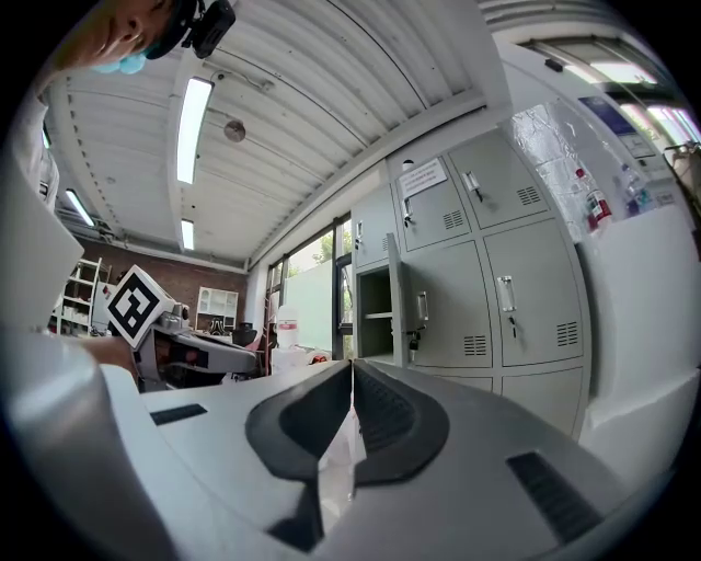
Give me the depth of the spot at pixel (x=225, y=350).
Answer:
It's roughly 161 millimeters from the lens.
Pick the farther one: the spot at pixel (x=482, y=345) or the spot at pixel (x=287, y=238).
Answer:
It would be the spot at pixel (x=287, y=238).
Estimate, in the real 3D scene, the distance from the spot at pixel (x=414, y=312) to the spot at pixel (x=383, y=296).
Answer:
My estimate is 430 millimeters.
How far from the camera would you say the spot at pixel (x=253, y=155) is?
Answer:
Estimated at 1438 millimeters.
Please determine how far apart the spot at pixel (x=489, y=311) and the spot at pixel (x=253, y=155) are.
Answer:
Close to 2386 millimeters.
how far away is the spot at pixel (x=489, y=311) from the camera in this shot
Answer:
Close to 420 millimeters.
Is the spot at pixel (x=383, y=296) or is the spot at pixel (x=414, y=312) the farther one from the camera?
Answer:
Looks like the spot at pixel (x=383, y=296).
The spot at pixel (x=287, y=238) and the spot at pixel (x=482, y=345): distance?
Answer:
Straight line: 2989 millimeters.
